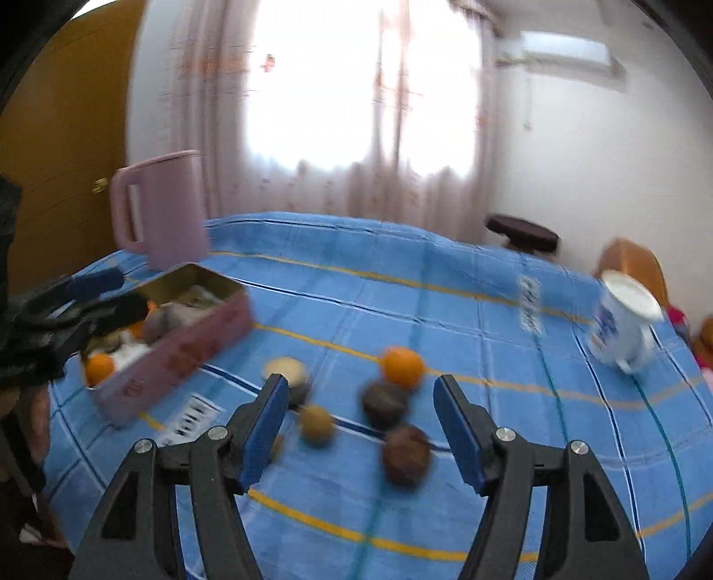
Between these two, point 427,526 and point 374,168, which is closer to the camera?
point 427,526

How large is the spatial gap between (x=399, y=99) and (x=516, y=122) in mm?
1351

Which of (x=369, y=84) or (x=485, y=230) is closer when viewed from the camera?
(x=369, y=84)

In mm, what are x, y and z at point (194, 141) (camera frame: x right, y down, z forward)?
(-612, -613, 738)

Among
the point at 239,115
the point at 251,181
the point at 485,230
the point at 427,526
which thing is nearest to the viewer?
the point at 427,526

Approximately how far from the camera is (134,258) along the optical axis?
0.423m

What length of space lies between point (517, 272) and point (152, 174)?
0.612 metres

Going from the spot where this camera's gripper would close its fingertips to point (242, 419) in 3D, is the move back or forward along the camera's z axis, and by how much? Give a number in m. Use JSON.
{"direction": "back", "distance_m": 0.049}

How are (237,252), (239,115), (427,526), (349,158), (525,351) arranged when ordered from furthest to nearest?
(349,158), (239,115), (237,252), (525,351), (427,526)

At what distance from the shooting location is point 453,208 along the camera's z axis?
193.1cm

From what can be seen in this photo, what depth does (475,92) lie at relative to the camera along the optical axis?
151.1 centimetres

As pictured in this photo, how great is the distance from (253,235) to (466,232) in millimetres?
2067

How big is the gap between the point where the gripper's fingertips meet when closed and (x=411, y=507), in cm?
9.5

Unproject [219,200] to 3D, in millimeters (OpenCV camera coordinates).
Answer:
(-588, -446, 974)

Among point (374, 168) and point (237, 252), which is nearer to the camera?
point (237, 252)

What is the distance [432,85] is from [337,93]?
30.30 inches

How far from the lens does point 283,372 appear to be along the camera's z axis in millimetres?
200

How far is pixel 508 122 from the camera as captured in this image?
1.763 m

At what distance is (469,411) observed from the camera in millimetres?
85

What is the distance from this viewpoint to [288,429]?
185mm

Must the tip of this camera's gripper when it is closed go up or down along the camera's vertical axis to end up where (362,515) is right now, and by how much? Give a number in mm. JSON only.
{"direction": "down", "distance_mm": 91}

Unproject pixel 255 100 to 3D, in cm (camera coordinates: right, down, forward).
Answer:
(-43.1, -85.6, 83.0)

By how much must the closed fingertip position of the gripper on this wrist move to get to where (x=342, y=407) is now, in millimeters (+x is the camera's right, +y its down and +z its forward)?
(-15, 43, 78)

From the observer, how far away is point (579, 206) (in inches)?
62.71

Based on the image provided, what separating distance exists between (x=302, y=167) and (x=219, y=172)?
405 millimetres

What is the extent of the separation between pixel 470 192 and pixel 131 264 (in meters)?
2.238

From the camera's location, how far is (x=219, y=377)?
22.1cm
